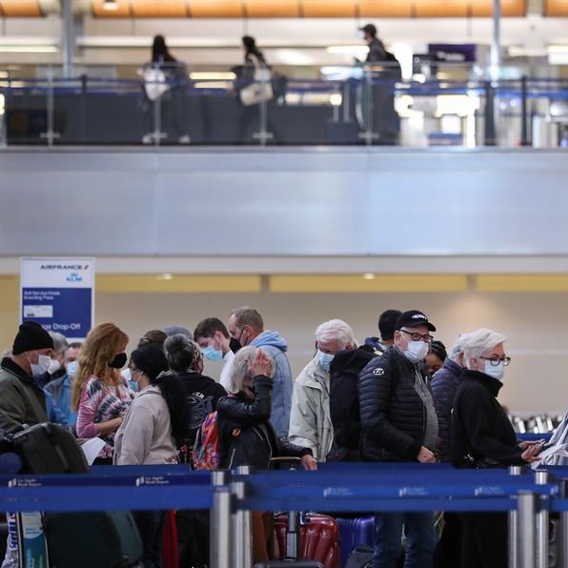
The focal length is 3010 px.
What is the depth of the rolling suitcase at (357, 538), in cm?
1925.0
